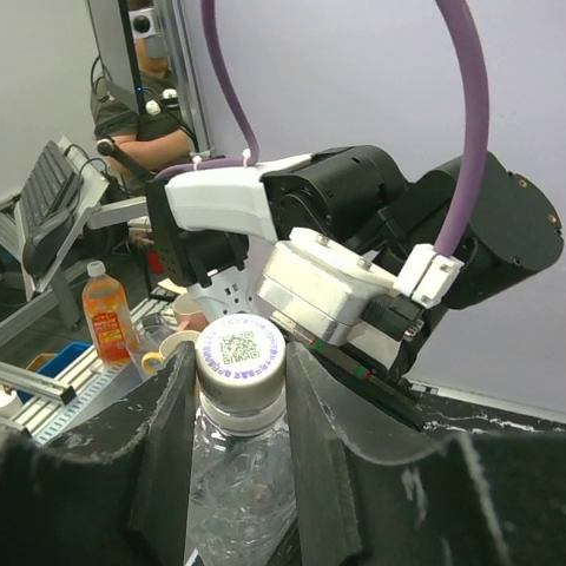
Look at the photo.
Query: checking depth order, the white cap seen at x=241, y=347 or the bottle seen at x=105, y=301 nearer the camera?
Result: white cap
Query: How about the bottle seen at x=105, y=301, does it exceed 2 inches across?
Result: yes
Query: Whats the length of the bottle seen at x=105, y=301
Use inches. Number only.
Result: 8.2
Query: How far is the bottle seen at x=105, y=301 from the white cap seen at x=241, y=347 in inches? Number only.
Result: 30.0
